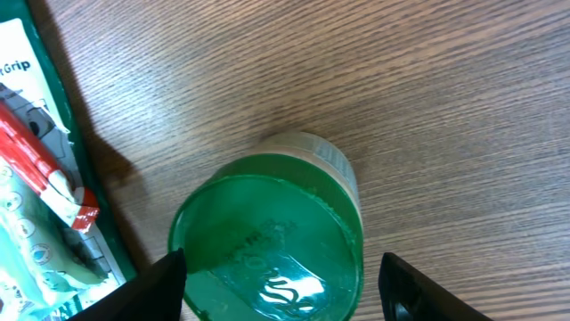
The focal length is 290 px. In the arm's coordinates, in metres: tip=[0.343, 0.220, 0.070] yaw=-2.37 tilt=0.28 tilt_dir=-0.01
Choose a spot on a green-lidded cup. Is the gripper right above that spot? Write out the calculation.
Green-lidded cup: at (265, 231)
Going straight down, the gripper lands at: (281, 266)
Offset right in the image ~ -0.004 m
Offset up in the image ~ 0.015 m
Image right, in the arm's axes = (cos(yaw), sin(yaw)) = (cos(-2.37), sin(-2.37)) = (-0.717, -0.697)
Image up, in the arm's axes = (-sin(yaw), cos(yaw)) = (0.697, -0.717)
Move = offset right * image right + offset up * image up = -0.004 * (-0.717, -0.697) + 0.015 * (0.697, -0.717) = (0.013, -0.008) m
New position = tip + move = (0.343, 0.220) + (0.013, -0.008) = (0.356, 0.212) m
Length of the move = sqrt(0.013**2 + (-0.008)**2) = 0.015 m
Lined up (within 0.02 m)? 0.015 < 0.02, so yes
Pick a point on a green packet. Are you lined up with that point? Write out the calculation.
Green packet: at (30, 83)
Going straight down, the gripper lands at: (281, 266)
Offset right in the image ~ -0.173 m
Offset up in the image ~ 0.060 m
Image right, in the arm's axes = (cos(yaw), sin(yaw)) = (cos(-2.37), sin(-2.37)) = (-0.717, -0.697)
Image up, in the arm's axes = (-sin(yaw), cos(yaw)) = (0.697, -0.717)
Move = offset right * image right + offset up * image up = -0.173 * (-0.717, -0.697) + 0.060 * (0.697, -0.717) = (0.166, 0.078) m
New position = tip + move = (0.343, 0.220) + (0.166, 0.078) = (0.509, 0.298) m
Length of the move = sqrt(0.166**2 + 0.078**2) = 0.183 m
Lined up (within 0.02 m)? 0.183 >= 0.02, so no
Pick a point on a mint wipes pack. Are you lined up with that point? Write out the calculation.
Mint wipes pack: at (66, 266)
Going straight down, the gripper lands at: (281, 266)
Offset right in the image ~ -0.150 m
Offset up in the image ~ -0.054 m
Image right, in the arm's axes = (cos(yaw), sin(yaw)) = (cos(-2.37), sin(-2.37)) = (-0.717, -0.697)
Image up, in the arm's axes = (-sin(yaw), cos(yaw)) = (0.697, -0.717)
Move = offset right * image right + offset up * image up = -0.150 * (-0.717, -0.697) + (-0.054) * (0.697, -0.717) = (0.070, 0.143) m
New position = tip + move = (0.343, 0.220) + (0.070, 0.143) = (0.413, 0.363) m
Length of the move = sqrt(0.070**2 + 0.143**2) = 0.159 m
Lined up (within 0.02 m)? 0.159 >= 0.02, so no
